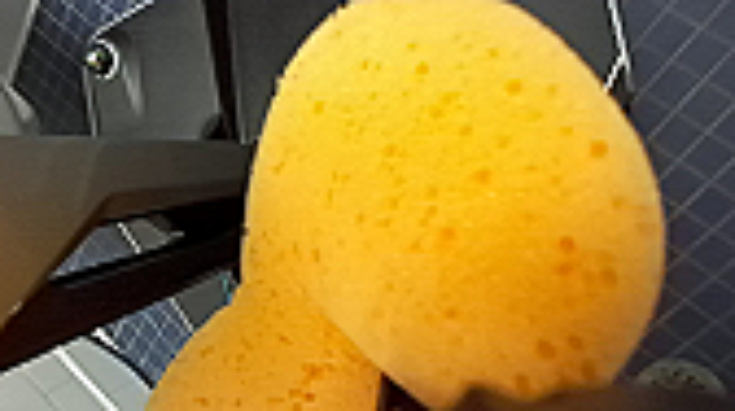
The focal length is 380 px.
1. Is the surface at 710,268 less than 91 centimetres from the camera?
Yes.
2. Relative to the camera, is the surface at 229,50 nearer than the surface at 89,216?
No.
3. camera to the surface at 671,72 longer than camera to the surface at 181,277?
Yes.
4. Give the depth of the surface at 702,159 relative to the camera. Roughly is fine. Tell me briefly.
56 centimetres.
